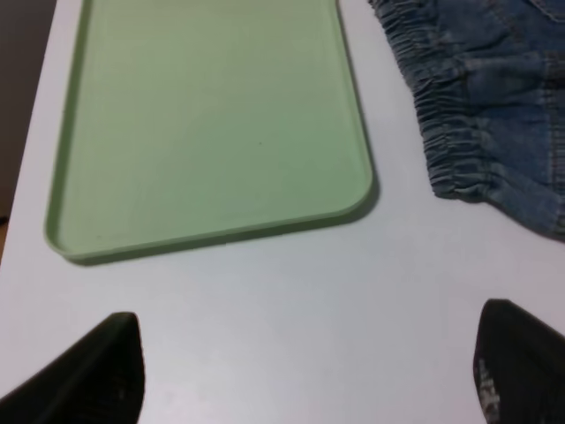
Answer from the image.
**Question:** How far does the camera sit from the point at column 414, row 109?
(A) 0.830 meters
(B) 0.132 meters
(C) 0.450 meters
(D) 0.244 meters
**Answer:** (C) 0.450 meters

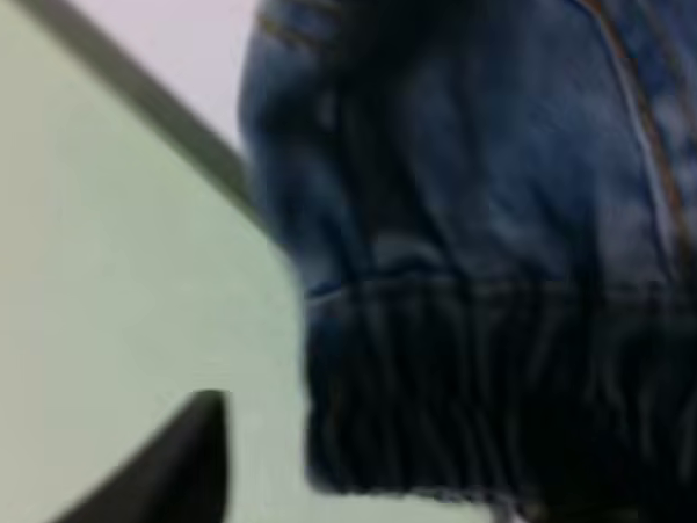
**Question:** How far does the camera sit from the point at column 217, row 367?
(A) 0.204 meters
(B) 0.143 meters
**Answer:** (A) 0.204 meters

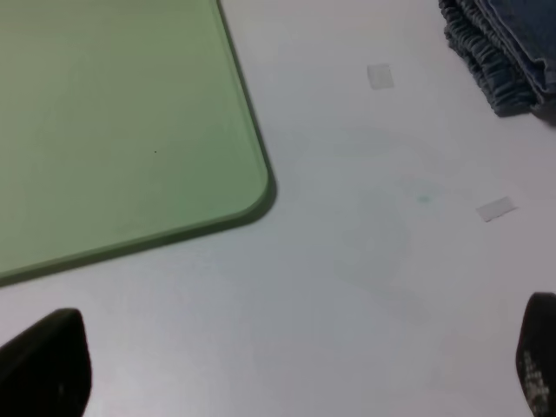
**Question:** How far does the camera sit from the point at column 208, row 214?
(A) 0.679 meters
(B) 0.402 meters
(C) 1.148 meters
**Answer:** (B) 0.402 meters

